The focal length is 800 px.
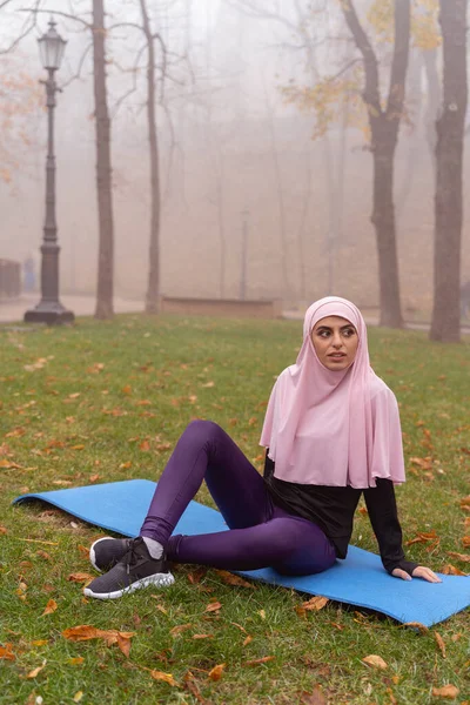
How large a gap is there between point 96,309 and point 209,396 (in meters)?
9.18

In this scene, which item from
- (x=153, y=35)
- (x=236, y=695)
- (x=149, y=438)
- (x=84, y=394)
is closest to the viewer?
(x=236, y=695)

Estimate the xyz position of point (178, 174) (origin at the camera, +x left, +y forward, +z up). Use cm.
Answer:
(421, 5912, 1315)

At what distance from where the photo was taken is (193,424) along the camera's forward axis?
12.1 ft

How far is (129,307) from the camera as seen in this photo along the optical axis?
27.8m

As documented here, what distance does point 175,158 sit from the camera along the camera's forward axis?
209 feet

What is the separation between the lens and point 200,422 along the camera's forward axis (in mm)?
3682

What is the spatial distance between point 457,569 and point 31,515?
2360mm

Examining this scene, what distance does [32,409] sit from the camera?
7422mm

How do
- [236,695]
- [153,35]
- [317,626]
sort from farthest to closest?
[153,35]
[317,626]
[236,695]

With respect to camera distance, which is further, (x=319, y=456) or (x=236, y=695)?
(x=319, y=456)

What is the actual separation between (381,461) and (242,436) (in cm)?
371

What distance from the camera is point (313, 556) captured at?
11.8ft

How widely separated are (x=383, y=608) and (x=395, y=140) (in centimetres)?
1620

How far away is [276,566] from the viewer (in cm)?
360

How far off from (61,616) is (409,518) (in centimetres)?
256

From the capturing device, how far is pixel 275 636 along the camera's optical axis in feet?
10.1

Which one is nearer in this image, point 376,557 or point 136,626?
point 136,626

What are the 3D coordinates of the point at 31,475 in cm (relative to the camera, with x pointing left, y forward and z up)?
(141, 553, -85)

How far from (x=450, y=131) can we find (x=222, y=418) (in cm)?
970

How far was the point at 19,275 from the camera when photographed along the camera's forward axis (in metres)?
30.6

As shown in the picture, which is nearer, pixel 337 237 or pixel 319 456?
pixel 319 456

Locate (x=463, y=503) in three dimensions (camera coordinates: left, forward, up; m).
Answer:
(-1.52, 5.32, -1.00)
